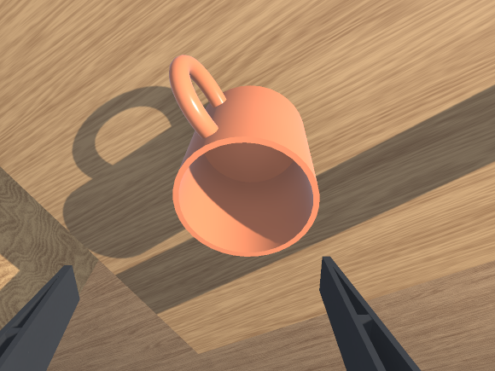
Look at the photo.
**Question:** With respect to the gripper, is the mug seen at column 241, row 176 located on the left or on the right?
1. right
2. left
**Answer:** 1

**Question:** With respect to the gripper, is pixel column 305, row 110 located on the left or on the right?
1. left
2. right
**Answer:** 2

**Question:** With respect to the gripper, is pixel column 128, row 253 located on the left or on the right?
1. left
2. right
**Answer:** 1

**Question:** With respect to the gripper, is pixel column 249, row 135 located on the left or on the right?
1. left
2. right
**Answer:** 2

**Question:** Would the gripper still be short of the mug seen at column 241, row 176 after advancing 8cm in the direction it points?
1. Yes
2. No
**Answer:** 1

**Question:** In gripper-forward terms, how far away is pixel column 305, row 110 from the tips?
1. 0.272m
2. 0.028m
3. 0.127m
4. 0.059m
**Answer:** 3

